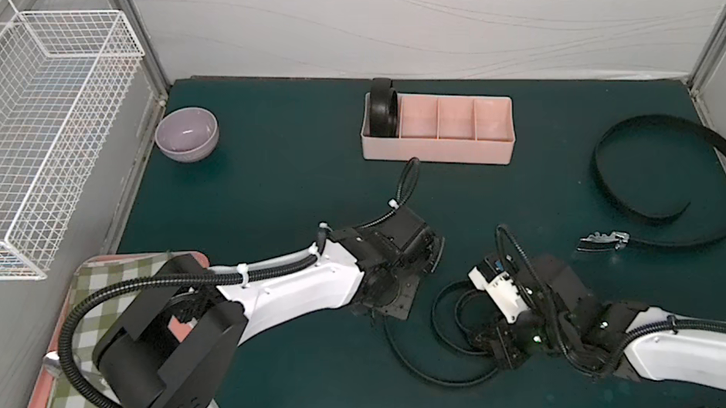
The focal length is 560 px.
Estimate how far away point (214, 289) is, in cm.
49.1
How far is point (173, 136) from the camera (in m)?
1.092
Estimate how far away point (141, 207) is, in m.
1.065
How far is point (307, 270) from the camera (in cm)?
57.2
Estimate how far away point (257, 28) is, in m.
1.173
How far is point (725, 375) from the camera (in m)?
0.529
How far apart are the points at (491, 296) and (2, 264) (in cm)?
57.8
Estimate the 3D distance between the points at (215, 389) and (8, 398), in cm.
52.2
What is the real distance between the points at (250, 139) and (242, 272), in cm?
61.7
